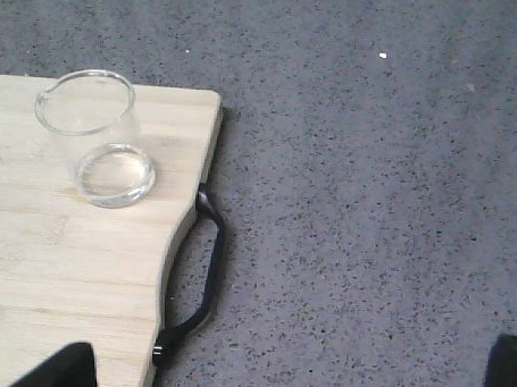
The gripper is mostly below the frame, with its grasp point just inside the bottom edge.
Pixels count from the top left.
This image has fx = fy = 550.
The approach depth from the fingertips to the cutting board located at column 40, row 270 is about 17cm.
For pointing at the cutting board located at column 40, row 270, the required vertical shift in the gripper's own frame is down.
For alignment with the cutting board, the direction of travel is left.
